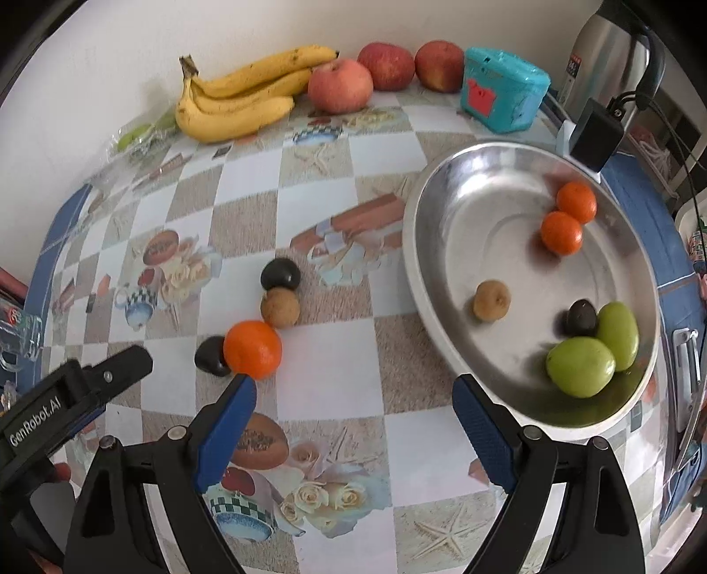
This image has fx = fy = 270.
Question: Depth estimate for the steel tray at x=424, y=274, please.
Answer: 14.9 cm

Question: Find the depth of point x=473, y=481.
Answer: 12.9 cm

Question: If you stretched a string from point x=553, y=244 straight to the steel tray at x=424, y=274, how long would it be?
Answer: 11.2 cm

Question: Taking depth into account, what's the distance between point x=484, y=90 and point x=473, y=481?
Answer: 34.1 cm

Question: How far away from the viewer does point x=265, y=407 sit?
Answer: 16.0 cm

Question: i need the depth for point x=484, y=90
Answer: 18.9 cm

